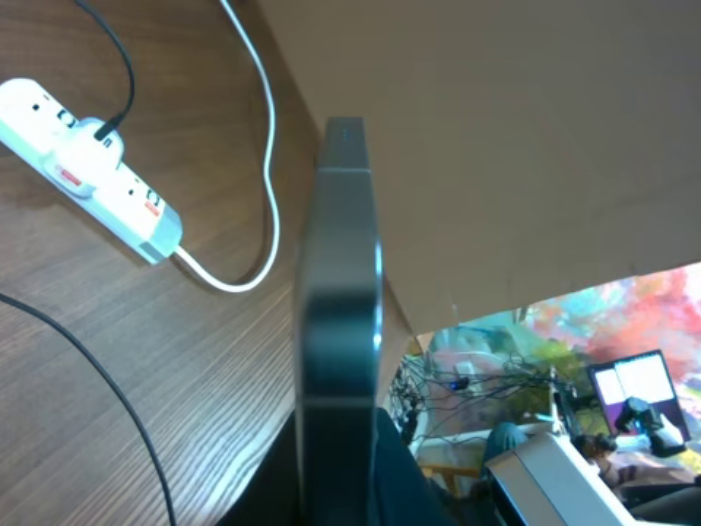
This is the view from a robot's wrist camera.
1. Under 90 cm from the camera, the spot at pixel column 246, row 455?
Yes.
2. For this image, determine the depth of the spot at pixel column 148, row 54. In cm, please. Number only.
58.9
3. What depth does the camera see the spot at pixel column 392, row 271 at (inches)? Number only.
38.6
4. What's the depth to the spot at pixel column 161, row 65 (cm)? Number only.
60.5
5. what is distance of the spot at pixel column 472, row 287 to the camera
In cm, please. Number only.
93.7
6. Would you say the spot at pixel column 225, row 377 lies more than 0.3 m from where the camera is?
Yes.
